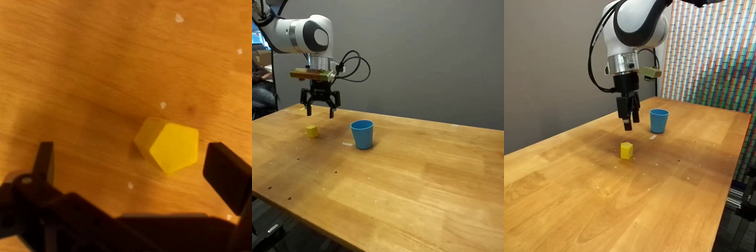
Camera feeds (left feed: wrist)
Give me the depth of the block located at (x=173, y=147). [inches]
8.8 inches
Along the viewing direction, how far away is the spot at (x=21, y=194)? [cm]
10.0 centimetres
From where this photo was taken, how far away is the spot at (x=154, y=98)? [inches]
10.5 inches
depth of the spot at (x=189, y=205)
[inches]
11.4 inches
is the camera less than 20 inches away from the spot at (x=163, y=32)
yes
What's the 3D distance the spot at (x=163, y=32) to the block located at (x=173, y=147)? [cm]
10.7 centimetres
